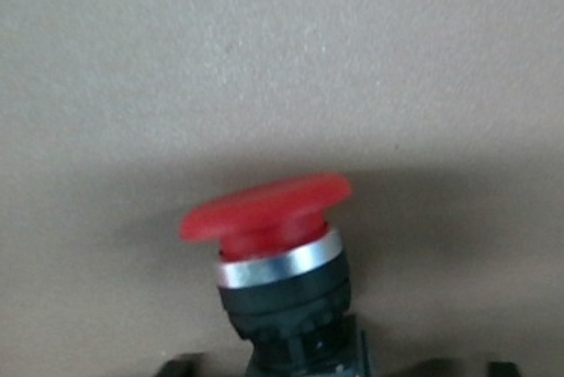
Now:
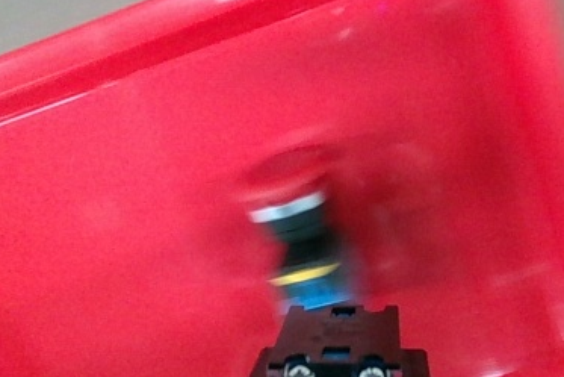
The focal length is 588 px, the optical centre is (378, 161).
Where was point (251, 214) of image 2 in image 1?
out of view
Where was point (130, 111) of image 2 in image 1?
out of view
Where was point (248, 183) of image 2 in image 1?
out of view
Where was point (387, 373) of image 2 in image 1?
moved
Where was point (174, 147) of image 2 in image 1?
out of view
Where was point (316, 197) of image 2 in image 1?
out of view
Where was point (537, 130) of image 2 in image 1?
out of view
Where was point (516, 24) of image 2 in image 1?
out of view
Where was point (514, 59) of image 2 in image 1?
out of view
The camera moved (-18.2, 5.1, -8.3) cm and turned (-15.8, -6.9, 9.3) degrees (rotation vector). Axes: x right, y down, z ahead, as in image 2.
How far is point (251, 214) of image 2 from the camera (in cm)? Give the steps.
Match in image 1: out of view, so can't triangulate
Depth ≈ 27.1 cm
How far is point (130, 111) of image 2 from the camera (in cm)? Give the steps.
Match in image 1: out of view, so can't triangulate
Depth ≈ 25.4 cm
